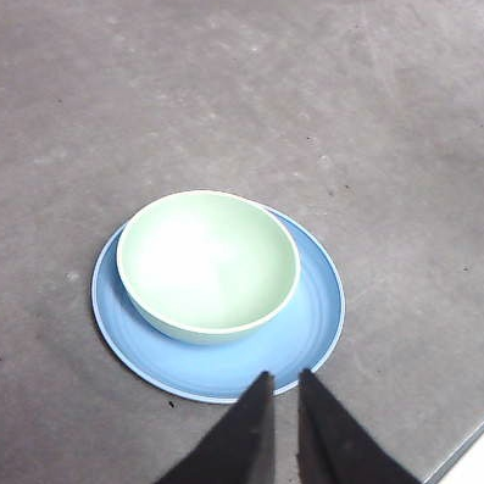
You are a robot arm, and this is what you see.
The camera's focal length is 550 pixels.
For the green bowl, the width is 0.142m.
